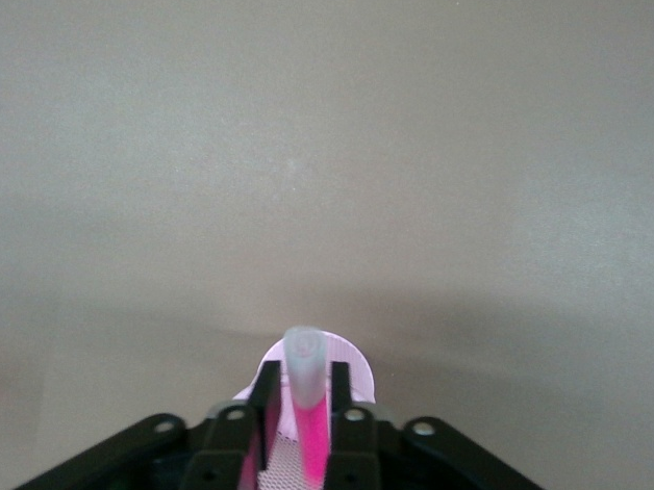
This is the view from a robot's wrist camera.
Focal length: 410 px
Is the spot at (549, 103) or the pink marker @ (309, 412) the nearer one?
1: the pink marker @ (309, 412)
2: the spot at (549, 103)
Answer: 1
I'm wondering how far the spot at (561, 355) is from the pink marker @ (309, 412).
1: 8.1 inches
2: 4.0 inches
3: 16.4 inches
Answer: 1
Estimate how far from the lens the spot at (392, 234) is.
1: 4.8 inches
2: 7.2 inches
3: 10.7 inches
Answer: 3
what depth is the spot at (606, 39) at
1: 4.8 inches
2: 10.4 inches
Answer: 2
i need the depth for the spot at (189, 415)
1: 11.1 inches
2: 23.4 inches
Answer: 1
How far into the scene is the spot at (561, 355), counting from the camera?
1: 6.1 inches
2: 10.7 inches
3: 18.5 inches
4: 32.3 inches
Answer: 2
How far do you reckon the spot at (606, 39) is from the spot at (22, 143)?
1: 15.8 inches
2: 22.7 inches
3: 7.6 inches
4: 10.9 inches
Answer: 1
